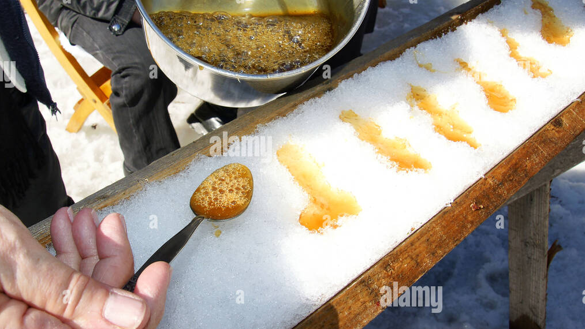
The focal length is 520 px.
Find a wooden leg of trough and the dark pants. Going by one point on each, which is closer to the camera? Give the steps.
Wooden leg of trough: pixel (529, 266), depth ≈ 94.0 cm
Dark pants: pixel (130, 88), depth ≈ 111.3 cm
Comparison: 94.0 < 111.3
Closer: wooden leg of trough
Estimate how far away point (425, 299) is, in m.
1.089
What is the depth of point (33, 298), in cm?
46.5
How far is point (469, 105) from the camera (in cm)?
81.6
